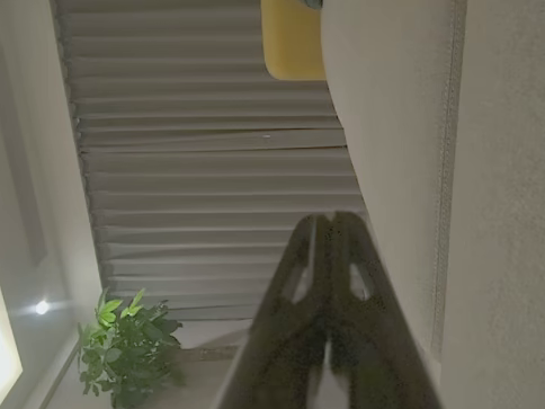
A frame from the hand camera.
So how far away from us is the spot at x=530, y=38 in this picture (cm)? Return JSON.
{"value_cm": 25}
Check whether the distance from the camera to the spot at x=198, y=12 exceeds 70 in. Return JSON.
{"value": true}
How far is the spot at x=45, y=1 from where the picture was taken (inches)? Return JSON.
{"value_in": 143}
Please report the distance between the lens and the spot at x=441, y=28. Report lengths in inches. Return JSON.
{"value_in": 23}
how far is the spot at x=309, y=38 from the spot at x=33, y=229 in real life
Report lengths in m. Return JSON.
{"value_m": 2.53}
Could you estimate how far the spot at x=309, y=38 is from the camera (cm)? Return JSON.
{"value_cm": 275}
